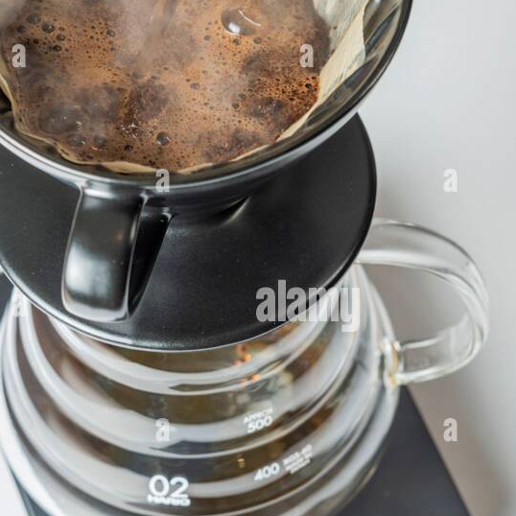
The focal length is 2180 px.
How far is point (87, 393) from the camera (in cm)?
62.3
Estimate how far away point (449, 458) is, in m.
0.677
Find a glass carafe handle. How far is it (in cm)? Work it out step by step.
Pixel: (449, 271)
Edge pixels: (409, 222), (452, 372)
Span in the image = sqrt((452 - 409)^2 + (372 - 222)^2) = 156 px
True span: about 4.3 cm
Distance = focal length * true span / span in the image = 2180 * 4.3 / 156 = 60.1 cm
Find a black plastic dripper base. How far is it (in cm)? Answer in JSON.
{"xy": [192, 245], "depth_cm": 51.6}
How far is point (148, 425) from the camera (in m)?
0.619
